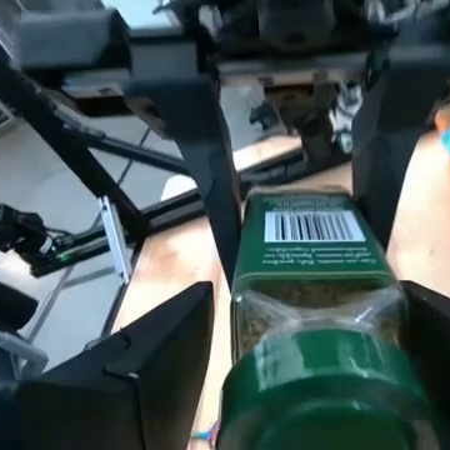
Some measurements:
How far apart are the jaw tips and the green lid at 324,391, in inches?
1.8 in
